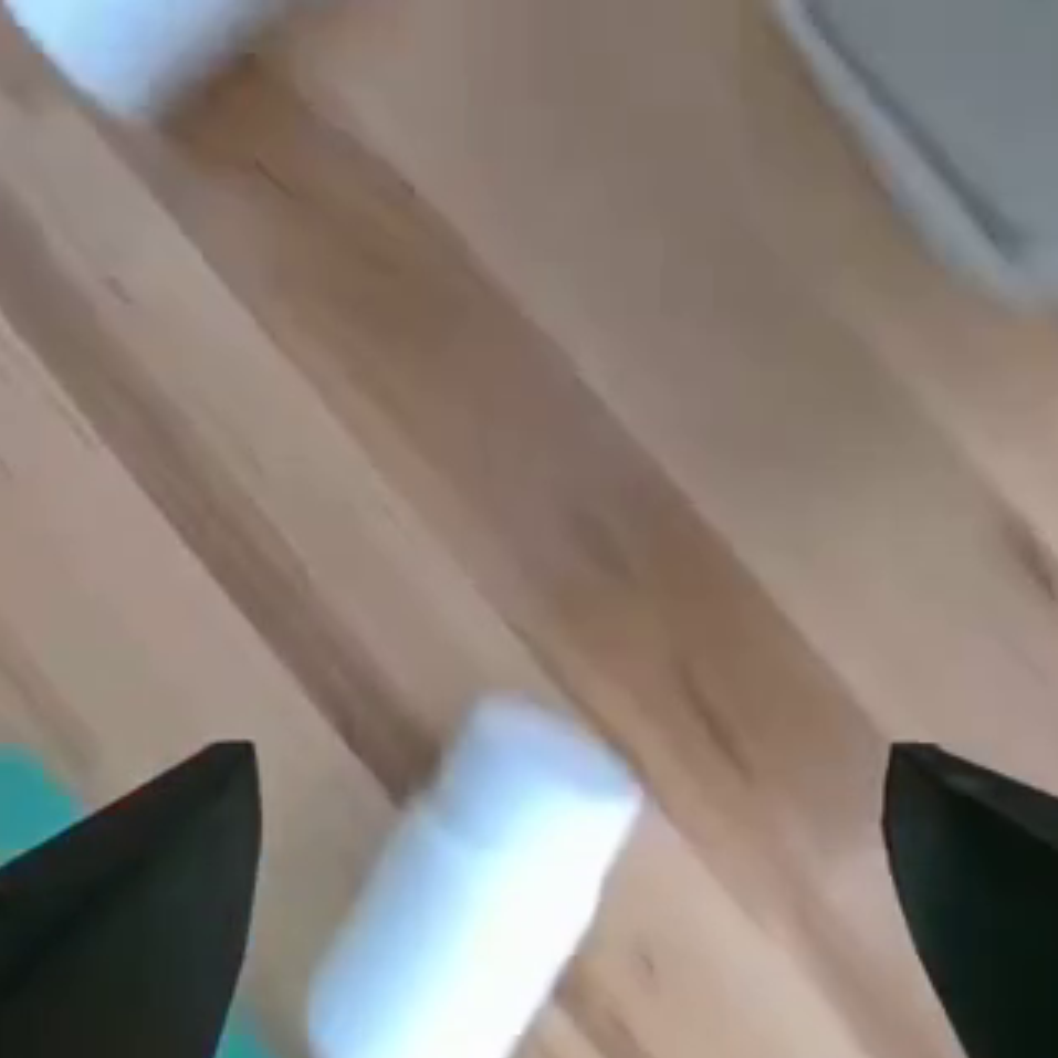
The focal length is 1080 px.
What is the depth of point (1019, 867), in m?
0.083
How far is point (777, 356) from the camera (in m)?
0.203
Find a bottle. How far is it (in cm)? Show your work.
Pixel: (456, 943)
Opposite edges: (380, 862), (562, 971)
Apparent span = √((562 − 380)² + (971 − 862)²) = 212 px
True span ≈ 3.9 cm
Distance = focal length × true span ÷ apparent span = 1080 × 3.9 ÷ 212 = 19.9 cm
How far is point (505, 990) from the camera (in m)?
0.192
